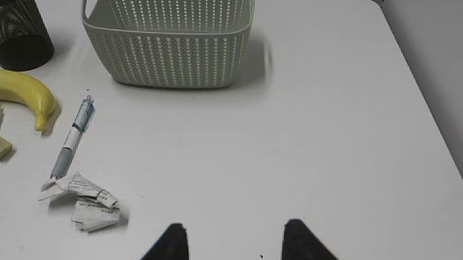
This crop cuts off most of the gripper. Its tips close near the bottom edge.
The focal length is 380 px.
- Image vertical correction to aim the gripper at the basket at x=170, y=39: up
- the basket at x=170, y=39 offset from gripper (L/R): 6.8 centimetres left
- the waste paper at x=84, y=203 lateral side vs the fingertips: left
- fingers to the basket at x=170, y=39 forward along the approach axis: 35.6 centimetres
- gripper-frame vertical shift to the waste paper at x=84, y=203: 11.1 centimetres down
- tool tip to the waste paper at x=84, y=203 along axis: 22.9 centimetres
